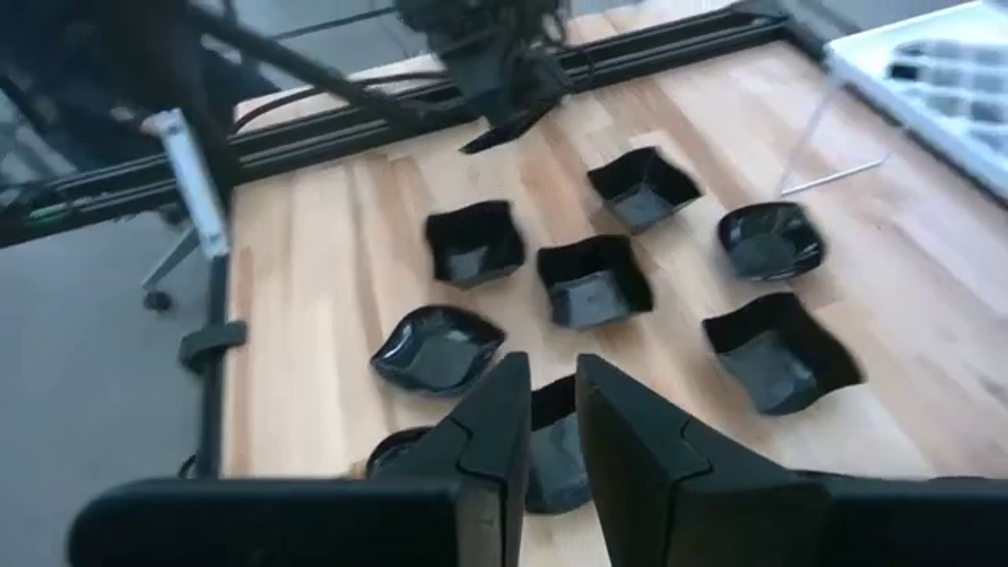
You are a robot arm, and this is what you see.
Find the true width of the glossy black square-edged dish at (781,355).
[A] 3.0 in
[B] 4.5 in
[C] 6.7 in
A
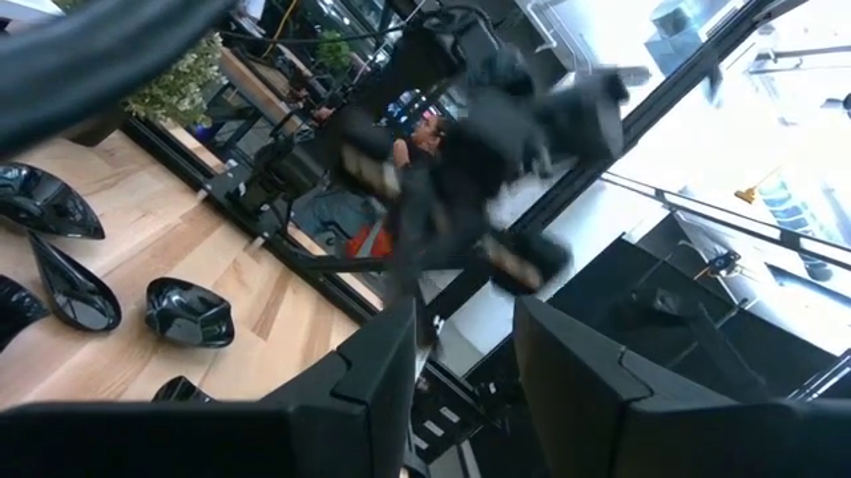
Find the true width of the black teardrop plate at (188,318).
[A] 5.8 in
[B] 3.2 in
B
